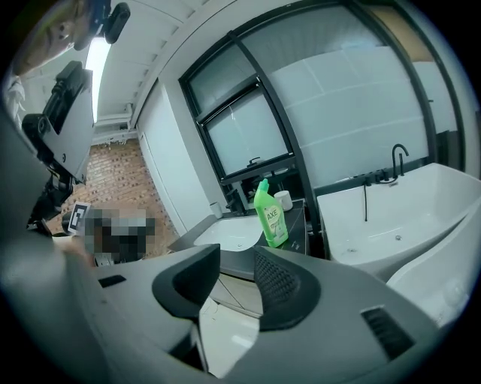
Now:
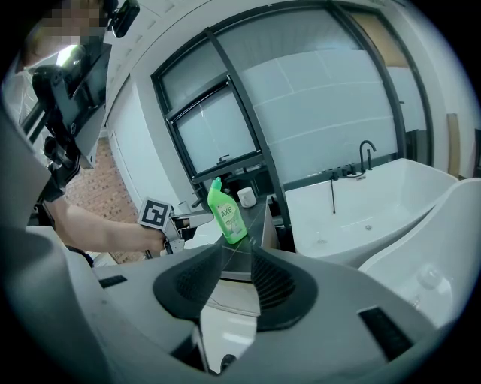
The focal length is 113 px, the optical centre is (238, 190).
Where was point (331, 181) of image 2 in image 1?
[364, 187]
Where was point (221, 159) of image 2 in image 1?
[251, 161]
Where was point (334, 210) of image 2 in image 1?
[365, 217]
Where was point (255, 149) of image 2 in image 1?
[287, 152]
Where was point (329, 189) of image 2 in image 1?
[362, 195]
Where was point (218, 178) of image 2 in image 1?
[265, 180]
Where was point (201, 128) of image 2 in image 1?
[232, 131]
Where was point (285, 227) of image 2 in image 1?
[314, 234]
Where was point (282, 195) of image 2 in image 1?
[313, 200]
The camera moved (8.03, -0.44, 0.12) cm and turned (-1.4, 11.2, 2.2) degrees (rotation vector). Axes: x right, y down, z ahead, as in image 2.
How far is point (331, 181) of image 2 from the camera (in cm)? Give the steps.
Match in image 1: (364, 187)
Lens distortion: too large to triangulate
Estimated depth ≈ 83.2 cm
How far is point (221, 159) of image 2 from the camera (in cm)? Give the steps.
Match in image 1: (251, 161)
Lens distortion: small
Without the rotation = (251, 161) rotated by (1.4, -11.2, -2.2) degrees = (228, 158)
Shift in x = 228 - 221 = 7 px, too small to triangulate
Estimated depth ≈ 117.1 cm
